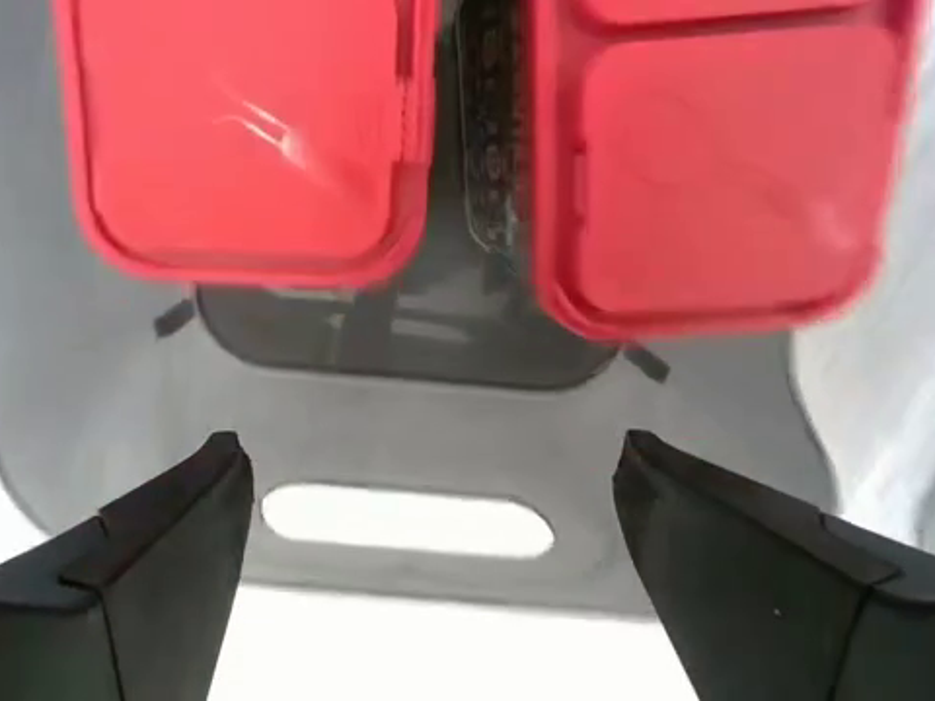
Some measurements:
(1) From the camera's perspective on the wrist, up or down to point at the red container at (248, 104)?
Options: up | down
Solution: up
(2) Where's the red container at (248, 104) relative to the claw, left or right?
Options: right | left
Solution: left
